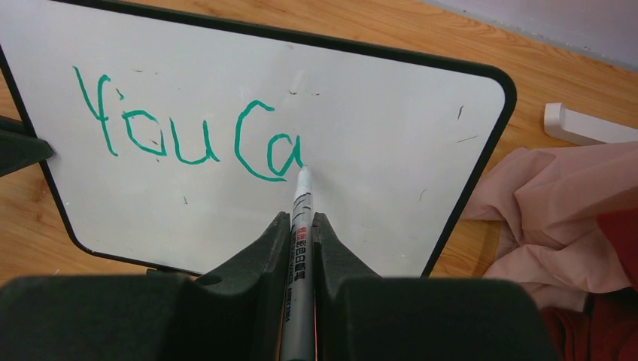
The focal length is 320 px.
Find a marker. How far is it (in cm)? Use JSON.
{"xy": [298, 334], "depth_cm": 8.1}
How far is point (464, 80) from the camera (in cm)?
16.5
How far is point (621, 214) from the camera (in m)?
0.179
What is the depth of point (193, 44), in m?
0.172
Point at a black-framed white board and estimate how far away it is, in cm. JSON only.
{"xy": [182, 105], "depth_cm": 19.3}
